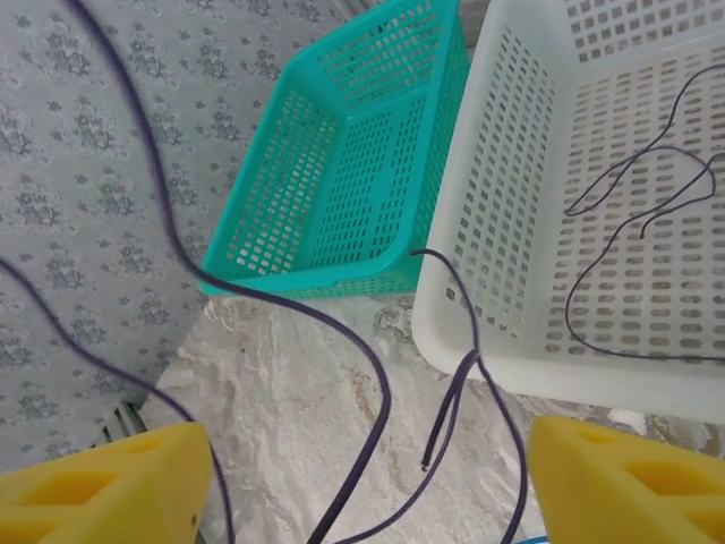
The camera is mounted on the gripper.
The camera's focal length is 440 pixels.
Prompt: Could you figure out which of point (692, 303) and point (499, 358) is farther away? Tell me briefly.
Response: Point (692, 303) is the farther one.

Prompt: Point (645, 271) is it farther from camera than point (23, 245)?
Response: no

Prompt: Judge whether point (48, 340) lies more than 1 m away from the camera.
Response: no

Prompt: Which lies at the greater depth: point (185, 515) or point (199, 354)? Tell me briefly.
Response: Point (199, 354) is the farther one.

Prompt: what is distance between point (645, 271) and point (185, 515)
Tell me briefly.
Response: About 0.311 m, straight-line.

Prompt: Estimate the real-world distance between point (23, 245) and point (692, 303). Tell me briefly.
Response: I'd say 0.672 m.

